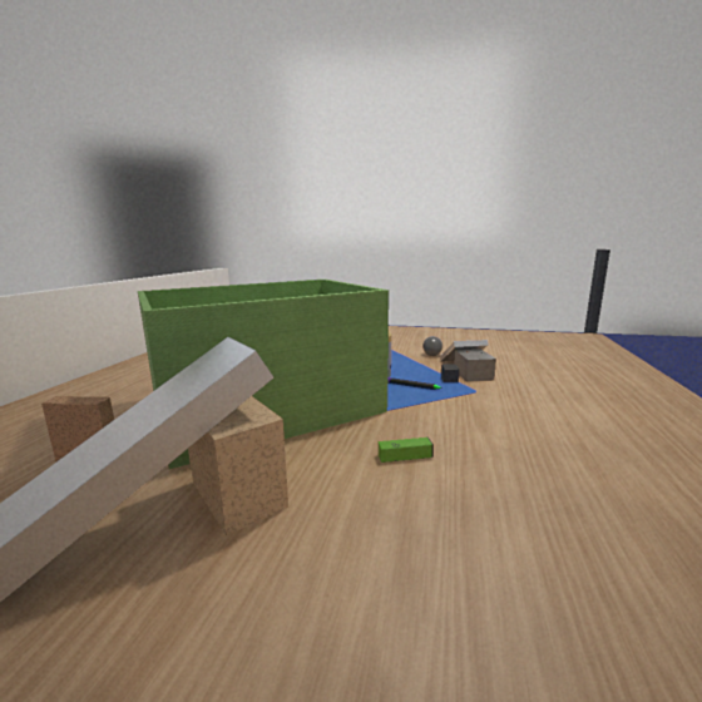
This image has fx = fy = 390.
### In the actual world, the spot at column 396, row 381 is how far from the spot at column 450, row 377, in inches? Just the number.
3.7

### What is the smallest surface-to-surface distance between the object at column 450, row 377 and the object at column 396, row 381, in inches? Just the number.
1.3

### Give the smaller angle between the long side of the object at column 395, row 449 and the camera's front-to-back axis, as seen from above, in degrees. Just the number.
81

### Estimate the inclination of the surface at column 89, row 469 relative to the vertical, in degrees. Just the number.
62

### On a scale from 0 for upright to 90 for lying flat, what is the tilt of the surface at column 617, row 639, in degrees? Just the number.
90

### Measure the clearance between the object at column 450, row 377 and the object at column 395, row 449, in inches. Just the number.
9.0

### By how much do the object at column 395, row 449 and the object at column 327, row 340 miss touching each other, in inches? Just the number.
3.5

